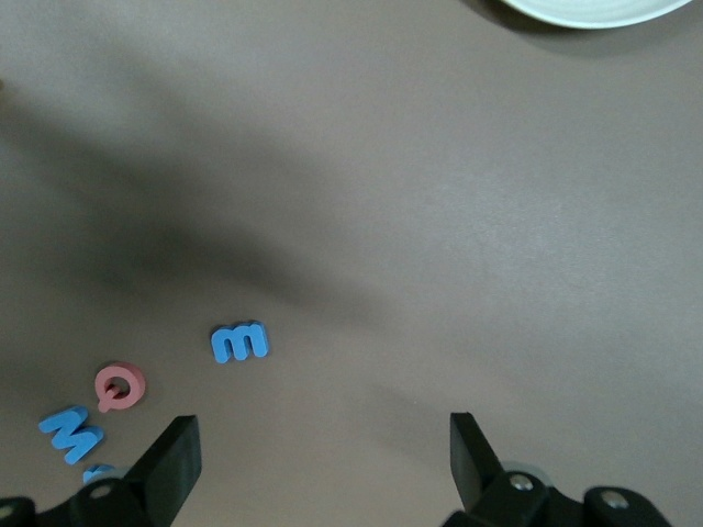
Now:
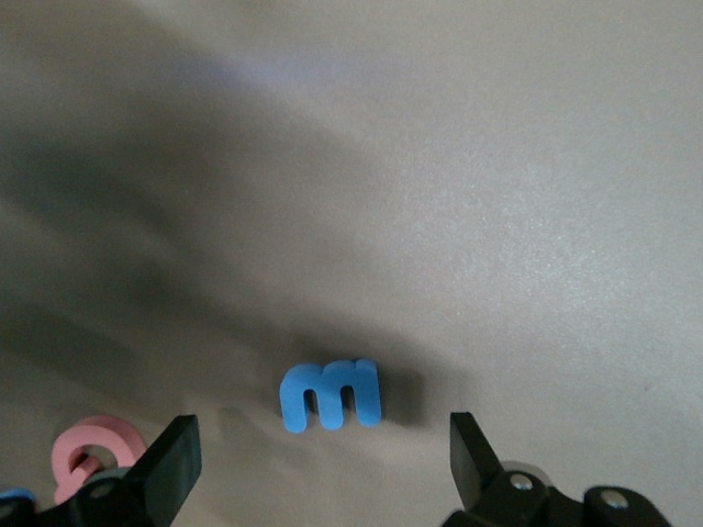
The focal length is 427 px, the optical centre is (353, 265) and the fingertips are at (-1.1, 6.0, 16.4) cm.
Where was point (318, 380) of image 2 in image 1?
[231, 333]
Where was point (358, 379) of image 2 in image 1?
[252, 331]
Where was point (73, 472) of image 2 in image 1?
[107, 392]
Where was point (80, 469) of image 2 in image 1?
[111, 391]
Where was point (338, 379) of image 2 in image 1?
[242, 332]
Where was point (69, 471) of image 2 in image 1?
[105, 392]
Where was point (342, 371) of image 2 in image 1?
[243, 328]
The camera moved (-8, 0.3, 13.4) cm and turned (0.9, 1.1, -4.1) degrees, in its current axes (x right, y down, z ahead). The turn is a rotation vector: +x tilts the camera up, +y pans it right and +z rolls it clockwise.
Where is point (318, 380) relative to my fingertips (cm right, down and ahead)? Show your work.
Match in image 1: (231, 333)
Lens distortion: small
With the camera's turn undone = (231, 333) rotated by (-0.9, -1.1, 4.1) degrees = (217, 331)
Shift in x = 217 - 318 = -101 px
Pixels from centre = 217 - 353 = -136 px
Depth = (focal length * move right - pixels from centre * move ahead) / shift = (427 * (-8) - (-136) * 13.4) / (-101) = (-3416 - (-1822.4)) / (-101) = -1593.6 / (-101) = 15.8 cm
Right of the camera = (x - centre x) * depth / focal length = (318 - 353) * 15.8 / 427 = -1.3 cm
Down from the camera = (y - centre y) * depth / focal length = (380 - 265) * 15.8 / 427 = 4.3 cm
From the fingertips = (right, down, depth) - fingertips = (-1.3, 4.3, 15.8) - (-1.1, 6.0, 16.4) = (-0.2, -1.7, -0.6) cm
Is that point where the fingertips would close? maybe
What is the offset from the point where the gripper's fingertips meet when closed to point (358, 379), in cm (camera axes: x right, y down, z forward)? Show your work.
Match in image 1: (252, 331)
Lens distortion: small
With the camera's turn undone = (252, 331) rotated by (-0.9, -1.1, 4.1) degrees = (238, 330)
Shift in x = 238 - 358 = -120 px
Pixels from centre = 238 - 353 = -115 px
Depth = (focal length * move right - pixels from centre * move ahead) / shift = (427 * (-8) - (-115) * 13.4) / (-120) = (-3416 - (-1541)) / (-120) = -1875 / (-120) = 15.6 cm
Right of the camera = (x - centre x) * depth / focal length = (358 - 353) * 15.6 / 427 = 0.2 cm
Down from the camera = (y - centre y) * depth / focal length = (379 - 265) * 15.6 / 427 = 4.2 cm
From the fingertips = (right, down, depth) - fingertips = (0.2, 4.2, 15.6) - (-1.1, 6.0, 16.4) = (1.3, -1.8, -0.8) cm
Is that point where the fingertips would close? no
